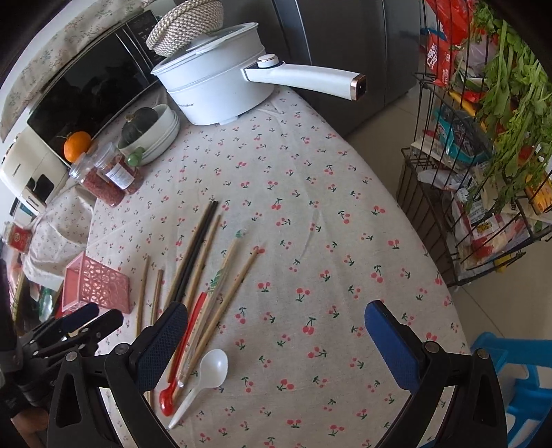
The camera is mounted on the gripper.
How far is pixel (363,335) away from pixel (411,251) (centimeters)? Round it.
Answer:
10
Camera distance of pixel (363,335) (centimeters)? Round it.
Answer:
18
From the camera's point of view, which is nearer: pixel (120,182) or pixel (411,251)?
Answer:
pixel (411,251)
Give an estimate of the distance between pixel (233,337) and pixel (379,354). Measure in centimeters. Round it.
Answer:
15
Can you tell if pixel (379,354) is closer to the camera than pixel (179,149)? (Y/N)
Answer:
Y.
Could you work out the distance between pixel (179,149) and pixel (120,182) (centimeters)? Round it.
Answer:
15
